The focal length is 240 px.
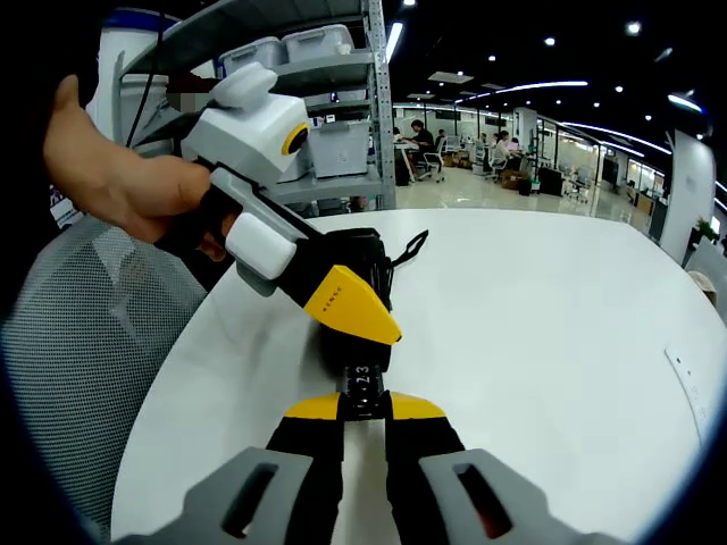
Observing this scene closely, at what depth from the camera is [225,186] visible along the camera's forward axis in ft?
0.357

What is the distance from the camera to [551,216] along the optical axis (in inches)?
17.39

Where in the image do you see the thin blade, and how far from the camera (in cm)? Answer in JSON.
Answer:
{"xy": [361, 380], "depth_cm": 12.6}

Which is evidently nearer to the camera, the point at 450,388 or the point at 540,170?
the point at 450,388

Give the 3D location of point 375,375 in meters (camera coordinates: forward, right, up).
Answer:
(0.130, 0.005, -0.054)

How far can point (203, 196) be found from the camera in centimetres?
11.1

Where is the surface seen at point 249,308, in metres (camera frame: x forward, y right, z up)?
(0.240, -0.130, -0.030)

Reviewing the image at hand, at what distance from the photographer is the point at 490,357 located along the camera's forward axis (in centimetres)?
16.6

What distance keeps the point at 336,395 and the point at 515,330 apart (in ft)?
0.559

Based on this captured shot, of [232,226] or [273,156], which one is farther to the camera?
[273,156]

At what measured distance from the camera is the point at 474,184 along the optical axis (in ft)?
12.871

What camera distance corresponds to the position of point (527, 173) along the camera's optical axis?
3.573 m

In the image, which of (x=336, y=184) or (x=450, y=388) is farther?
(x=336, y=184)

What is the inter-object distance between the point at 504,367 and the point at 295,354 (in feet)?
0.554

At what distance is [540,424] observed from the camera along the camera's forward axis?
0.110 meters

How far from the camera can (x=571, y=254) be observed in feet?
0.942

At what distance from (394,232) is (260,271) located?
0.938ft

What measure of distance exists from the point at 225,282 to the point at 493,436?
0.344 meters
